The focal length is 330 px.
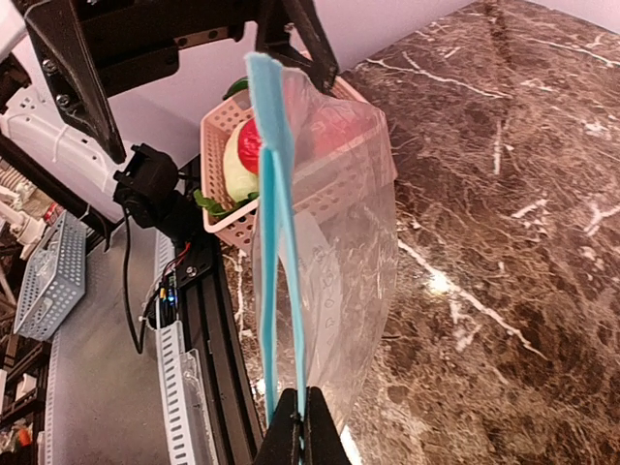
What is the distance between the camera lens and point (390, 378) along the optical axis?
0.803 feet

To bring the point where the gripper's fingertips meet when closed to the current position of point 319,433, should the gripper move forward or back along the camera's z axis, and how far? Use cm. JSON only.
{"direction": "back", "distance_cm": 2.7}

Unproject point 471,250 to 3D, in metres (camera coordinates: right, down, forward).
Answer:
(0.151, 0.016, 0.269)

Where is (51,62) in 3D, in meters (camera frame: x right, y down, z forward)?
(-0.109, -0.075, 0.104)

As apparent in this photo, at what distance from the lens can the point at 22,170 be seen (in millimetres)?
494

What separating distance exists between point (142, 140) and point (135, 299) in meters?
0.30

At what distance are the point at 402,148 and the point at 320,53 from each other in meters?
0.27

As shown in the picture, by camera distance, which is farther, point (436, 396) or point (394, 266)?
point (394, 266)

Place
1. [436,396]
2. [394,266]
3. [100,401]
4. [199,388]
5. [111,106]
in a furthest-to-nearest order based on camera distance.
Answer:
1. [111,106]
2. [100,401]
3. [199,388]
4. [394,266]
5. [436,396]

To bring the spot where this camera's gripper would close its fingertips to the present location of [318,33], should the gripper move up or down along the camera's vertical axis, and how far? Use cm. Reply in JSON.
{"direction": "up", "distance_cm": 14.1}

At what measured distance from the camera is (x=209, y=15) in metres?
0.15

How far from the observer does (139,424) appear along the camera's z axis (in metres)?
0.33

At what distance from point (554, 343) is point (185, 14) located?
32.7cm

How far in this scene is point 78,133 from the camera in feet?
1.10

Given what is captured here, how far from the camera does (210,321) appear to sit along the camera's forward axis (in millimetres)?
374

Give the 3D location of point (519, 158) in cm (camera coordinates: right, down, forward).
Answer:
(22.7, -7.7, 28.8)

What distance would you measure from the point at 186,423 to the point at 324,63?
1.169 feet

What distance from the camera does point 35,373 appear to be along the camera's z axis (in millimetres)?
543

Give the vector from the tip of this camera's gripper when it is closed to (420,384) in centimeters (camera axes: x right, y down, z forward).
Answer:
(9.3, 6.6, 13.6)

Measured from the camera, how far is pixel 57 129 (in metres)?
0.32

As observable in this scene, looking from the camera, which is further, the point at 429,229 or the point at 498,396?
the point at 429,229

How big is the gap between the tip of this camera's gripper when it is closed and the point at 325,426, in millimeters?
25

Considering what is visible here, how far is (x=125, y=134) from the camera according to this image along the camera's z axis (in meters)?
0.56

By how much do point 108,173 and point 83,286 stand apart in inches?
14.59

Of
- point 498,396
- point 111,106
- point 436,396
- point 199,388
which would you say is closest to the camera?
point 498,396

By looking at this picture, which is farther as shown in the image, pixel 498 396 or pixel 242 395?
pixel 242 395

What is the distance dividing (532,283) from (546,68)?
31.7 centimetres
